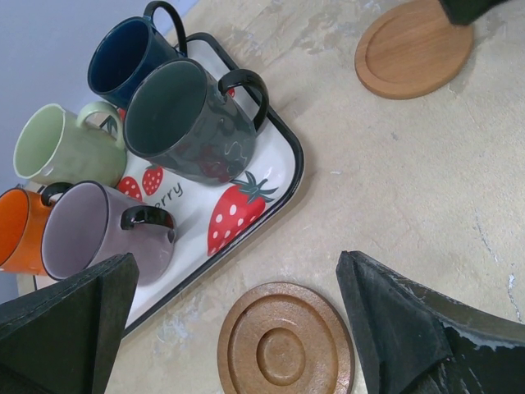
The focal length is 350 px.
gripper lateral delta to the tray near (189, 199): 6.1 cm left
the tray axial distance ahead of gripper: 16.3 cm
